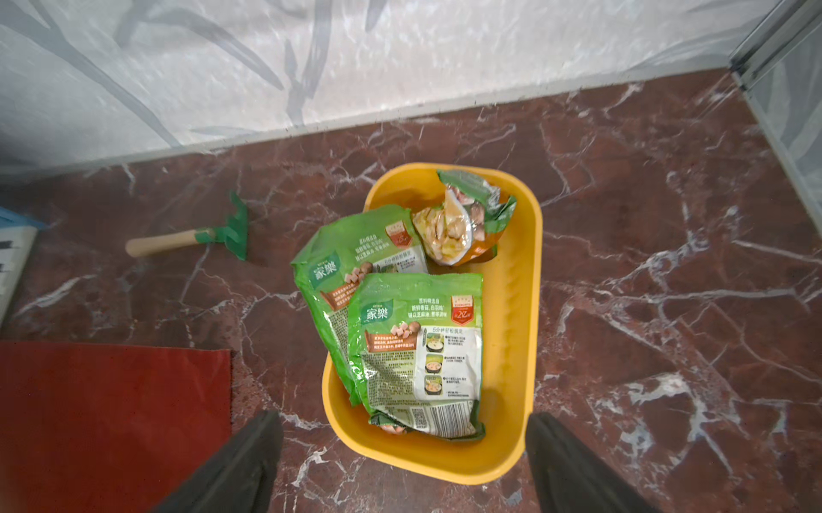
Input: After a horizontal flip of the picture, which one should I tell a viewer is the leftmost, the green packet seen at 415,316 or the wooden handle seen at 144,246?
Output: The green packet
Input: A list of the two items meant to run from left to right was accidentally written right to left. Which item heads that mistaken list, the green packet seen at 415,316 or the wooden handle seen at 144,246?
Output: The green packet
